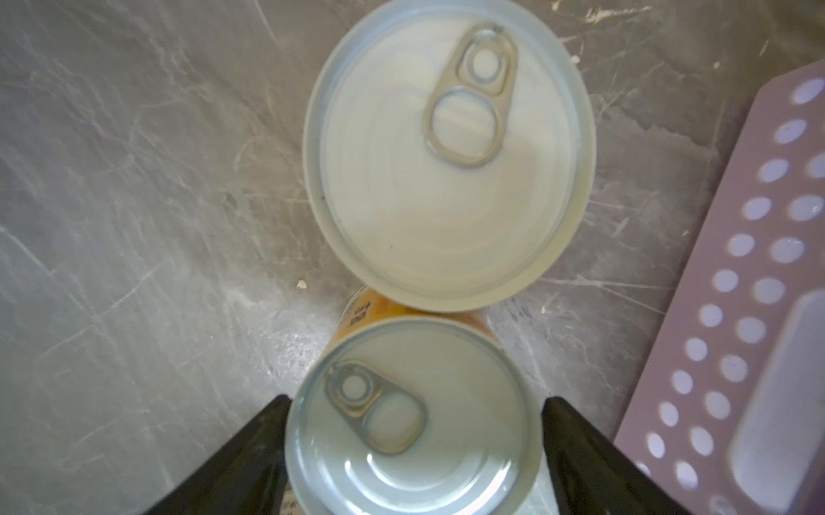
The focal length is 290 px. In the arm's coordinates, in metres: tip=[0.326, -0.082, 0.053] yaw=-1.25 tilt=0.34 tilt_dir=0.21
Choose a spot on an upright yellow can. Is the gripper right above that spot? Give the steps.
Upright yellow can: at (411, 446)
Where the gripper would land: (414, 412)
Offset right in the image ≈ -0.002 m
Offset up in the image ≈ -0.005 m
Image right, in the arm's axes = (cos(yaw), sin(yaw)) = (cos(-1.25), sin(-1.25)) = (0.315, -0.949)
Image up, in the arm's axes = (-sin(yaw), cos(yaw)) = (0.949, 0.315)
Move = offset right × image right + offset up × image up = -0.002 × (0.315, -0.949) + (-0.005) × (0.949, 0.315) = (-0.005, 0.000) m
Goal = tip + move = (0.326, -0.082) + (-0.005, 0.000) = (0.321, -0.082) m
Length of the move = √((-0.005)² + 0.000²) = 0.005 m
Lined up (within 0.02 m)? 0.005 < 0.02, so yes
